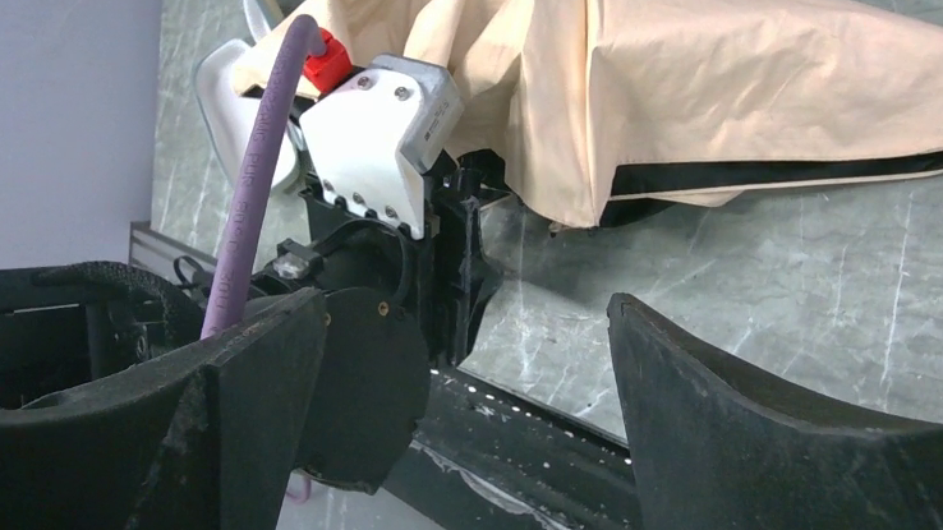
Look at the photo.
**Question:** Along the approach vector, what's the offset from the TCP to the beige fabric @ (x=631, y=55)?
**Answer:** 12.5 cm

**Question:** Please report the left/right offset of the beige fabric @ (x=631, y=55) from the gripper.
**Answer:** Right by 6.7 cm

